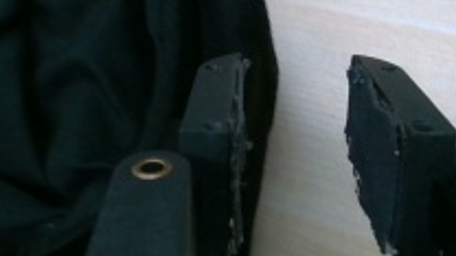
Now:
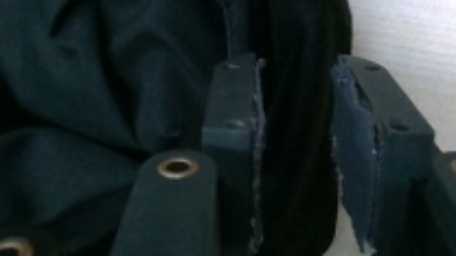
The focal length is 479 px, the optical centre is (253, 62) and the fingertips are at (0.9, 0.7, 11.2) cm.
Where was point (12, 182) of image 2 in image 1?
out of view
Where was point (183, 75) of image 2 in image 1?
[106, 110]
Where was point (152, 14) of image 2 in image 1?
[84, 45]
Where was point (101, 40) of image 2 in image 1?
[27, 66]
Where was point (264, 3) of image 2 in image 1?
[197, 43]
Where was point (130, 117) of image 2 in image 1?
[42, 148]
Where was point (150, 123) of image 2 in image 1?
[63, 156]
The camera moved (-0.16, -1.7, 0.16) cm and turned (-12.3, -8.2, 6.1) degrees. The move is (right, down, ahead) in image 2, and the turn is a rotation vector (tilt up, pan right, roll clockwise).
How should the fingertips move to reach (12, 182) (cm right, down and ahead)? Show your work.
Same point in image 1: out of view, so can't triangulate
Depth by eye ≈ 13.9 cm
Right of the camera = (x − centre x) × depth / focal length = (12 − 253) × 13.9 / 479 = -7.0 cm
Down from the camera = (y − centre y) × depth / focal length = (182 − 62) × 13.9 / 479 = 3.5 cm
From the fingertips = (right, down, depth) − fingertips = (-7.0, 3.5, 13.9) − (0.9, 0.7, 11.2) = (-7.9, 2.8, 2.7) cm
Would the fingertips close on that exact spot? no
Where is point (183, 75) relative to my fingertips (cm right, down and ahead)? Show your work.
Same point in image 1: (106, 110)
Lens distortion: small
Without the rotation = (106, 110) rotated by (12.3, 8.2, -6.1) degrees = (179, 18)
Shift in y = 18 − 75 = -57 px
Pixels from centre = 18 − 62 = -44 px
Depth = (focal length × move down − pixels from centre × move ahead) / shift = (479 × (-1.7) − (-44) × 0.16) / (-57) = (-814.3 − (-7.04)) / (-57) = -807.26 / (-57) = 14.2 cm
Right of the camera = (x − centre x) × depth / focal length = (183 − 253) × 14.2 / 479 = -2.1 cm
Down from the camera = (y − centre y) × depth / focal length = (75 − 62) × 14.2 / 479 = 0.4 cm
From the fingertips = (right, down, depth) − fingertips = (-2.1, 0.4, 14.2) − (0.9, 0.7, 11.2) = (-3.0, -0.3, 3.0) cm
Would the fingertips close on that exact spot? no
